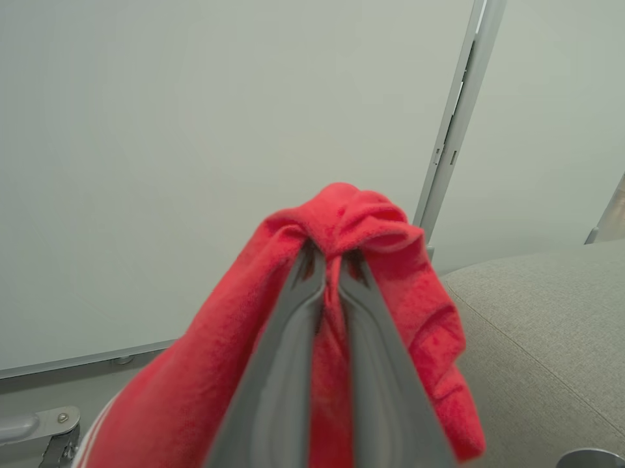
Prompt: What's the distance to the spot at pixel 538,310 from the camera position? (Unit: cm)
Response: 45.4 cm

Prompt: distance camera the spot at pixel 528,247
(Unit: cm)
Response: 110.7 cm

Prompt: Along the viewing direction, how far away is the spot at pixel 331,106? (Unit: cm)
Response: 57.1 cm

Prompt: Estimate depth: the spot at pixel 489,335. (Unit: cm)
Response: 44.7 cm

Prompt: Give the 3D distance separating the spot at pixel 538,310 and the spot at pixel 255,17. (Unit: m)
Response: 0.598 m

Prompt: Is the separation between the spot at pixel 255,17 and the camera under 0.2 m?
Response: no

